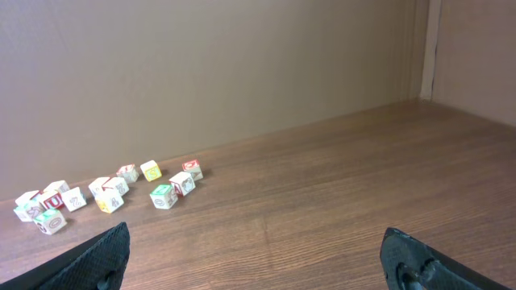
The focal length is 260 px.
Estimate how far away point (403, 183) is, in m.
0.382
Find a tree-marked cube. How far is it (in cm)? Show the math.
Location: (164, 196)
Edge pixels: (159, 186), (169, 208)
Span in pixels = sqrt((169 - 159)^2 + (208 - 186)^2) = 24 px
Physical span ≈ 4.1 cm
Distance from the camera = focal length * physical span / span in pixels = 260 * 4.1 / 24 = 44.4 cm
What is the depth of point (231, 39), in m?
0.539
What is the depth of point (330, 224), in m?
0.339
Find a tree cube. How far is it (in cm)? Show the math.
Location: (74, 200)
Edge pixels: (69, 190), (78, 208)
Span in pixels = sqrt((78 - 69)^2 + (208 - 190)^2) = 20 px
Physical span ≈ 3.7 cm
Distance from the camera = focal length * physical span / span in pixels = 260 * 3.7 / 20 = 48.1 cm
